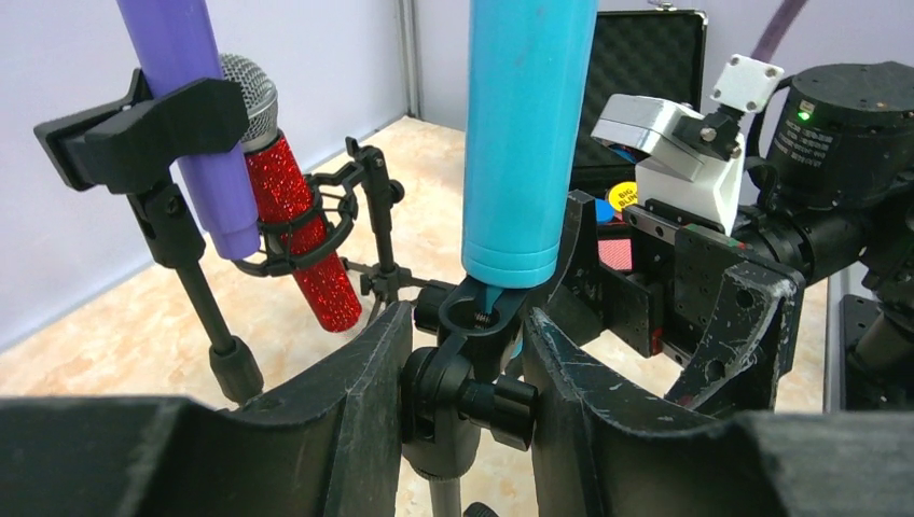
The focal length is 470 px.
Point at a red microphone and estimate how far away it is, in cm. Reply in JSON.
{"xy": [284, 196], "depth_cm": 30.9}
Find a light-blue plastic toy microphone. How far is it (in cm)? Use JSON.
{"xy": [531, 35], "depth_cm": 10.7}
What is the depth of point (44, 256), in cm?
49.7
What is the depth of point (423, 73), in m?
0.911
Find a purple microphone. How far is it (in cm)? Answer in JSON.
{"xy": [169, 27], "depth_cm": 19.9}
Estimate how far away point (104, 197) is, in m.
0.529
